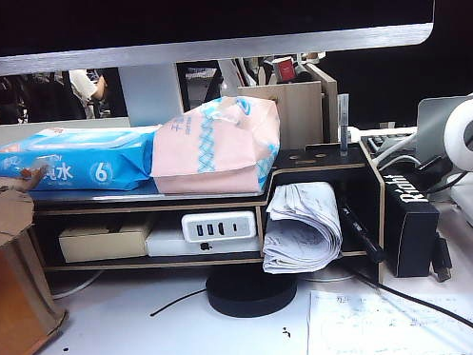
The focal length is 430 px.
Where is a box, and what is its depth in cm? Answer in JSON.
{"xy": [116, 237], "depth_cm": 47.1}
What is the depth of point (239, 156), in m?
0.42
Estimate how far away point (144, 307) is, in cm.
47.5
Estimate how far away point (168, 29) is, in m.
0.45
